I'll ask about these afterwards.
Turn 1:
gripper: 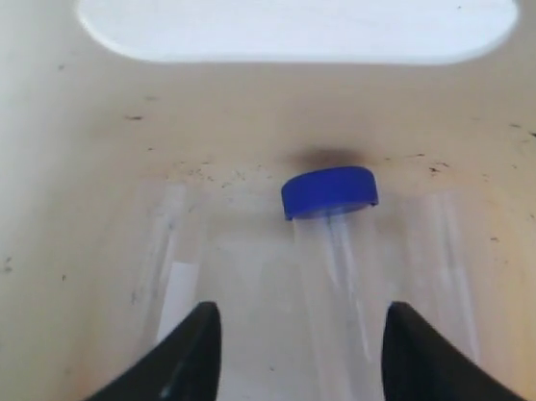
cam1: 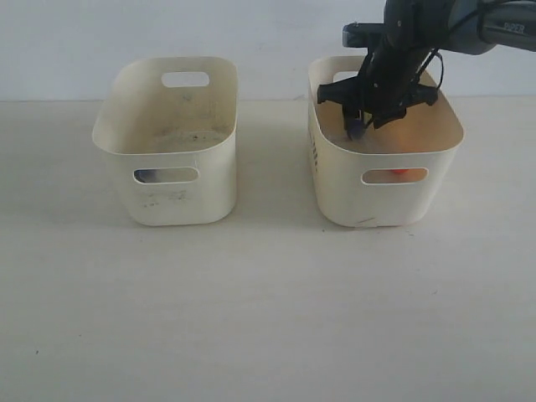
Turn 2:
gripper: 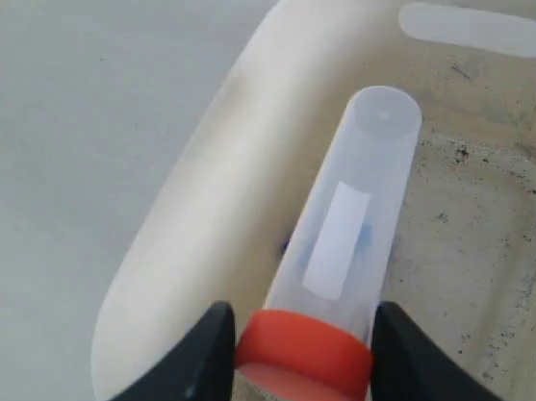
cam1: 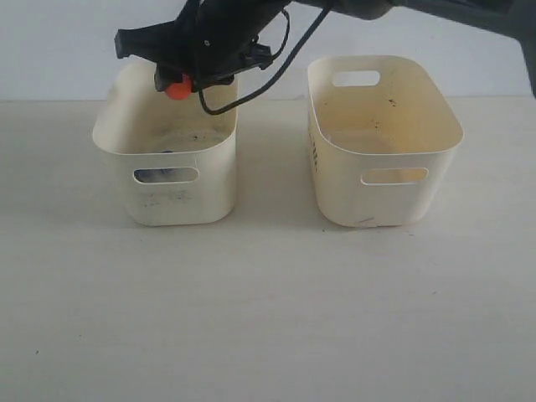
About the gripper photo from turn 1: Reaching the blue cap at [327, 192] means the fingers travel 0.9 centimetres to the right, 1.9 centimetres up and 6.0 centimetres forward.
